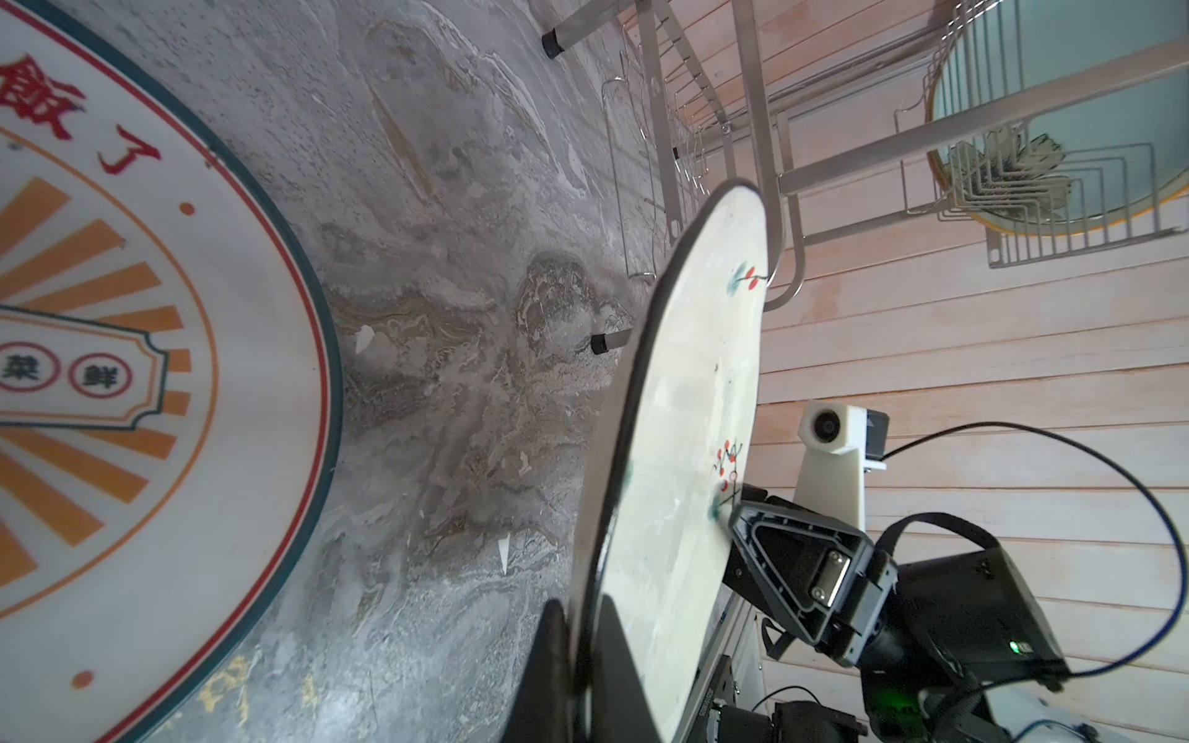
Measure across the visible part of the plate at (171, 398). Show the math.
Actual span ~ 15.7 cm
Edge pixels: (170, 95), (170, 711)
Apparent span = 711 - 95 = 616 px
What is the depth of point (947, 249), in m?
0.61
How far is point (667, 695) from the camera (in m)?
0.16
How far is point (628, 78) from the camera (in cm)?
48.1
